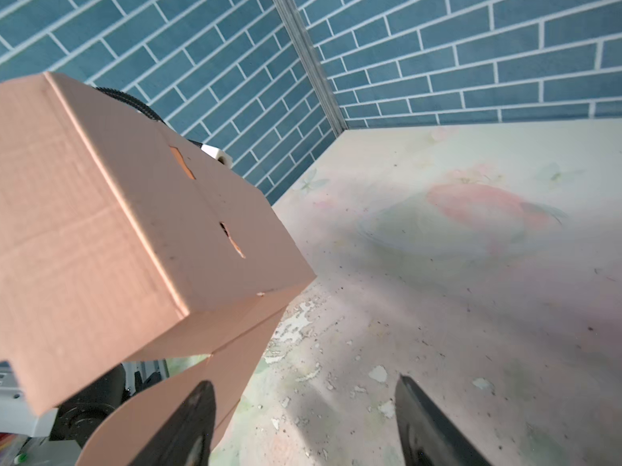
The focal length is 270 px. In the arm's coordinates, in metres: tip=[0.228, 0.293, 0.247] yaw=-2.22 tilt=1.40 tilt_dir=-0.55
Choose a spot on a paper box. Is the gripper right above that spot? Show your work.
Paper box: at (77, 219)
Spot straight below the gripper: below the image
Gap right in the image ≈ -0.029 m
Gap up in the image ≈ 0.021 m
Image right, in the arm's axes = (cos(yaw), sin(yaw)) = (cos(-2.22), sin(-2.22)) = (-0.605, -0.797)
Image up, in the arm's axes = (-sin(yaw), cos(yaw)) = (0.797, -0.605)
Move = gap right × image right + gap up × image up = -0.029 × (-0.605, -0.797) + 0.021 × (0.797, -0.605) = (0.034, 0.010) m
Goal = tip + move = (0.228, 0.293) + (0.034, 0.010) = (0.262, 0.303) m
Distance to move = √(0.034² + 0.010²) = 0.035 m
Lined up (within 0.02 m)? 0.035 ≥ 0.02, so no
